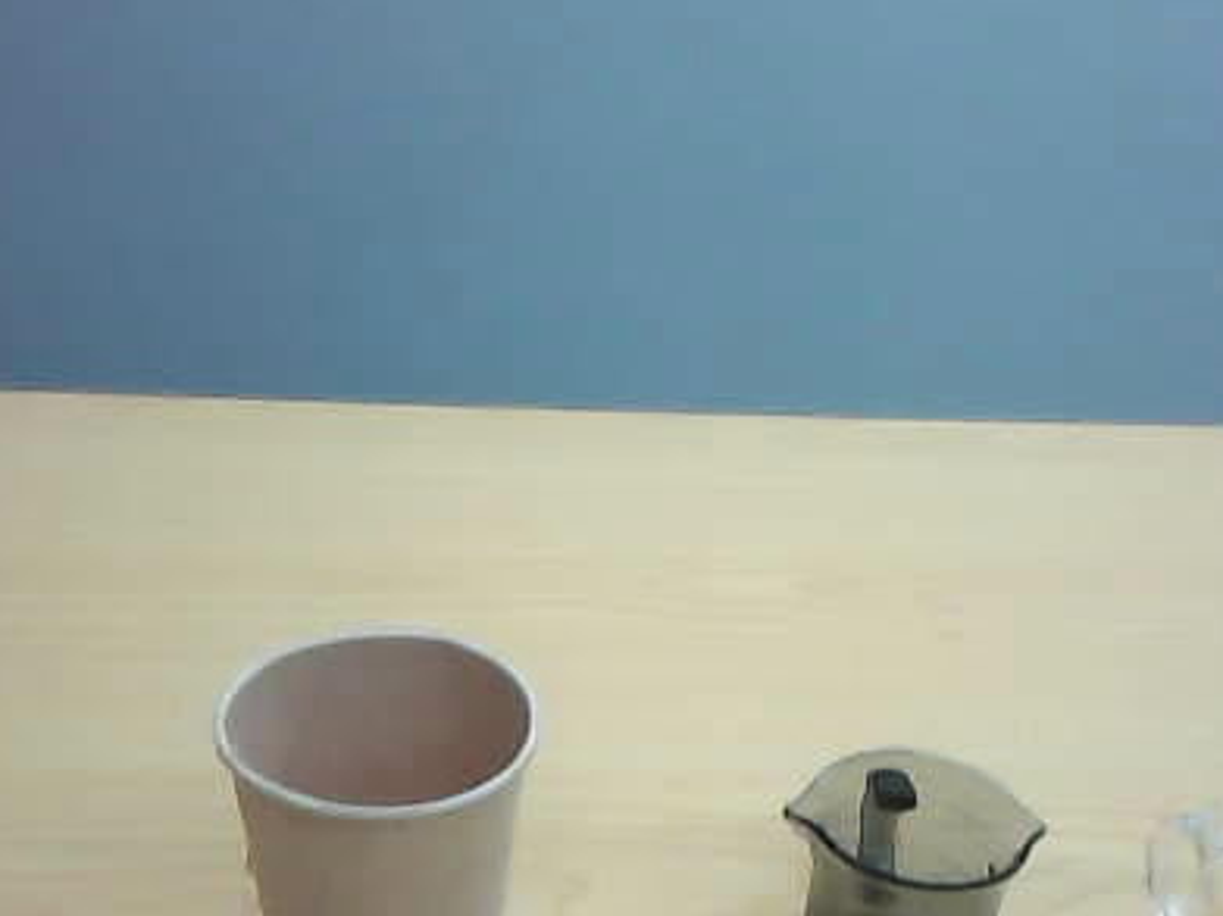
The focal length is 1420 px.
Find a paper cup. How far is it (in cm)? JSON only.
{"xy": [380, 848], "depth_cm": 30.6}
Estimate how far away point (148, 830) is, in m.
0.431
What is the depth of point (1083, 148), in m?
1.672
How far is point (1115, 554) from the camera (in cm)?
65.0
